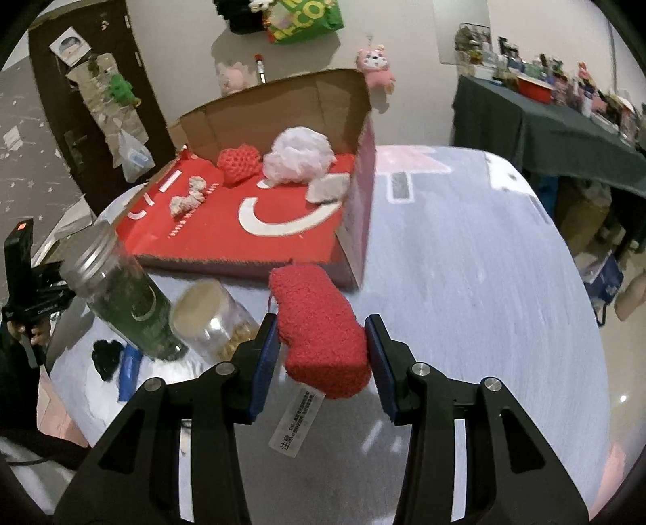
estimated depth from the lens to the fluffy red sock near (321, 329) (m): 0.103
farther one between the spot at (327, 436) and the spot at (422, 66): spot at (422, 66)
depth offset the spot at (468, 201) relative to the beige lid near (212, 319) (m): 0.130
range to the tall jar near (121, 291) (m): 0.131
